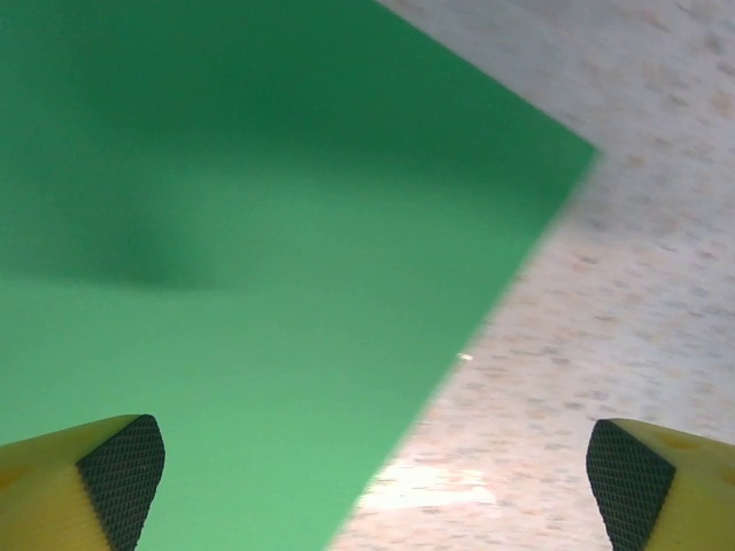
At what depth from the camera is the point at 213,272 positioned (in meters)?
0.121

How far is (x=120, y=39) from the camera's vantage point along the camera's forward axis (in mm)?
97

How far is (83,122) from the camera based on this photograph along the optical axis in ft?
0.338

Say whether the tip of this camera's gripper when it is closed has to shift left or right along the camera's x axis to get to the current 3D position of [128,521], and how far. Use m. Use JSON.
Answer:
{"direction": "left", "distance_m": 0.046}

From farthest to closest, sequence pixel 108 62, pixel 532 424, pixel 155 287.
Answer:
1. pixel 532 424
2. pixel 155 287
3. pixel 108 62

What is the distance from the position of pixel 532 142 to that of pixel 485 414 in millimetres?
89

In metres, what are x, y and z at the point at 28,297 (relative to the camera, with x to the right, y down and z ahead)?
(-0.090, 0.006, 0.117)

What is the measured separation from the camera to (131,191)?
0.361 feet

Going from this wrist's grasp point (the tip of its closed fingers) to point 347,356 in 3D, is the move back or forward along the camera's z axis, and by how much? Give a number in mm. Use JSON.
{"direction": "forward", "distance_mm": 43}

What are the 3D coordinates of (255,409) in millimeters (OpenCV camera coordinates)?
(-35, 42, 140)

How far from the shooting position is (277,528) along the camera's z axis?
162mm

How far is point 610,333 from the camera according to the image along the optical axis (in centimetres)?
14.4

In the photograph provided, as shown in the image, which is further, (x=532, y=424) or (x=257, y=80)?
(x=532, y=424)

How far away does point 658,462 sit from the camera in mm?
71

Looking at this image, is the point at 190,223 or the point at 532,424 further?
the point at 532,424

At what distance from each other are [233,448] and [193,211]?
79mm

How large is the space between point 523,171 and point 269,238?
7.0 centimetres

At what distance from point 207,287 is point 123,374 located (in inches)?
1.51

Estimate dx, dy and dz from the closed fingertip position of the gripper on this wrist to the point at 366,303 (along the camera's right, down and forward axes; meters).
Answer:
(-0.001, -0.026, 0.037)

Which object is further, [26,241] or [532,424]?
[532,424]

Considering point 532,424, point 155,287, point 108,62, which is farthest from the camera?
point 532,424

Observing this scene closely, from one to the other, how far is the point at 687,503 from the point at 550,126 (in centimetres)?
8.8

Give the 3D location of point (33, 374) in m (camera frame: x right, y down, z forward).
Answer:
(-0.095, 0.029, 0.126)

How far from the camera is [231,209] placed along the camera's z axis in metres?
0.115

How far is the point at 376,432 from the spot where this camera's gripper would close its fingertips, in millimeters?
59

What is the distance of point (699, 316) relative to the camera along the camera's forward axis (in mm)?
146

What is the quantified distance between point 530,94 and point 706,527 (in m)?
0.095
